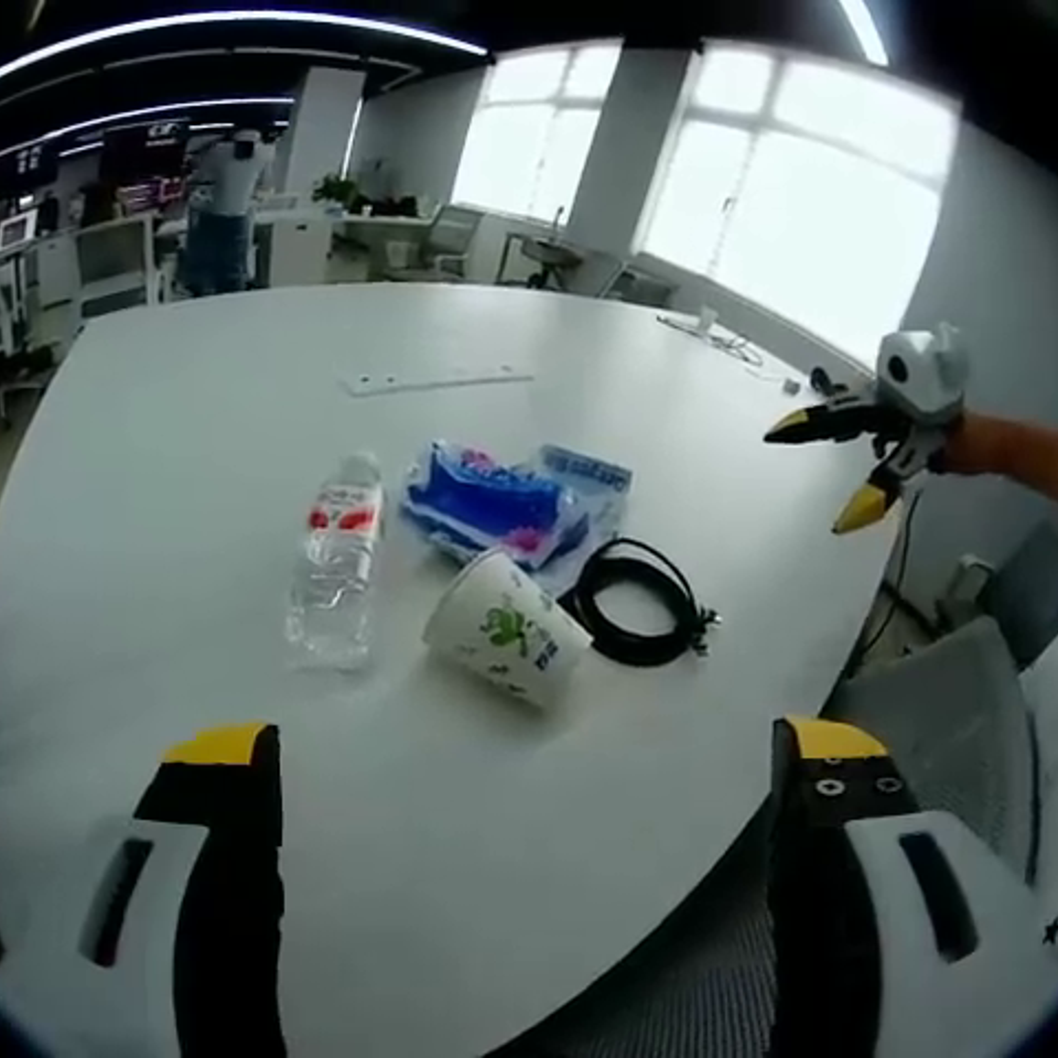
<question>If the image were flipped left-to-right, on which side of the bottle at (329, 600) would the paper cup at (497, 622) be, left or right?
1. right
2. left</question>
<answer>2</answer>
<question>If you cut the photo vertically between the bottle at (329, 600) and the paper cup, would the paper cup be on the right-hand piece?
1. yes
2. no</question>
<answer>1</answer>
